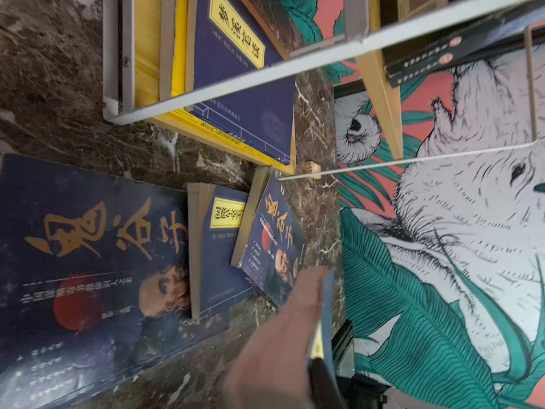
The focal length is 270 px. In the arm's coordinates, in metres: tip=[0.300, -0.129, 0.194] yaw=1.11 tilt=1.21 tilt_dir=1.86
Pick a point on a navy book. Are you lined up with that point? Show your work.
Navy book: at (74, 309)
Where the gripper would land if lowered straight down: (53, 337)
Offset right in the picture ≈ 0.009 m
Offset up in the picture ≈ 0.016 m
Picture right, in the arm's axes = (cos(yaw), sin(yaw)) = (cos(1.11), sin(1.11)) = (0.445, 0.896)
Picture up, in the arm's axes = (-sin(yaw), cos(yaw)) = (-0.896, 0.445)
Move = offset right × picture right + offset up × picture up = 0.009 × (0.445, 0.896) + 0.016 × (-0.896, 0.445) = (-0.010, 0.015) m
Goal = tip + move = (0.300, -0.129) + (-0.010, 0.015) = (0.290, -0.114) m
Distance to move = √((-0.010)² + 0.015²) = 0.018 m
Lined up (within 0.02 m)? 0.018 < 0.02, so yes
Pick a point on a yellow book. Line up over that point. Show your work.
Yellow book: at (177, 121)
Where the gripper would land if lowered straight down: (53, 337)
Offset right in the picture ≈ 0.054 m
Offset up in the picture ≈ 0.165 m
Picture right, in the arm's axes = (cos(yaw), sin(yaw)) = (cos(1.11), sin(1.11)) = (0.445, 0.896)
Picture up, in the arm's axes = (-sin(yaw), cos(yaw)) = (-0.896, 0.445)
Move = offset right × picture right + offset up × picture up = 0.054 × (0.445, 0.896) + 0.165 × (-0.896, 0.445) = (-0.124, 0.122) m
Goal = tip + move = (0.300, -0.129) + (-0.124, 0.122) = (0.176, -0.007) m
Distance to move = √((-0.124)² + 0.122²) = 0.174 m
Already lined up (within 0.02 m)? 0.174 ≥ 0.02, so no
